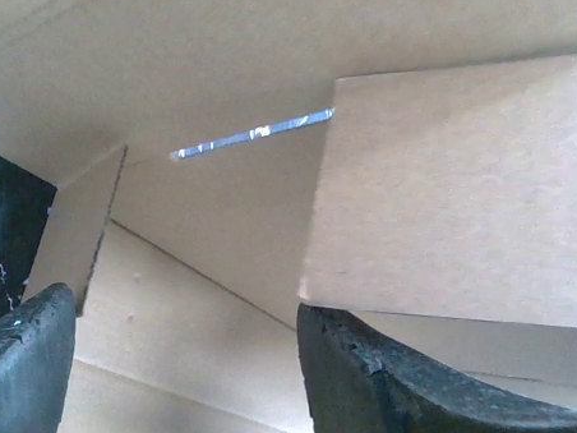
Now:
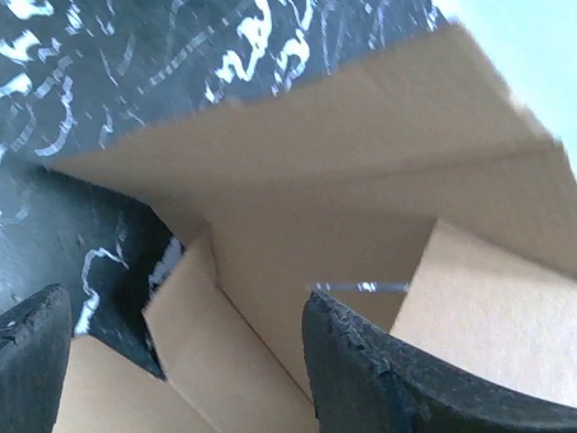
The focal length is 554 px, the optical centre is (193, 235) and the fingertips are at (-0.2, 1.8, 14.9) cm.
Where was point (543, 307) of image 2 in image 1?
[527, 123]
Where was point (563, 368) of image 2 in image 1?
out of view
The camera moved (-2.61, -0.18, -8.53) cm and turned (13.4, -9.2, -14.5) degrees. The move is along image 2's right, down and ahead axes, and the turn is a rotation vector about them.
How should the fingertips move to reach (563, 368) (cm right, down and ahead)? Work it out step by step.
In image 1: out of view, so can't triangulate
Depth by eye ~ 16.5 cm
Right of the camera ~ 11.2 cm
Down from the camera ~ 4.0 cm
Offset = (right, down, depth) - fingertips = (11.2, 4.0, 16.5) - (-0.2, 1.8, 14.9) = (11.4, 2.2, 1.6) cm
Between the fingers? no
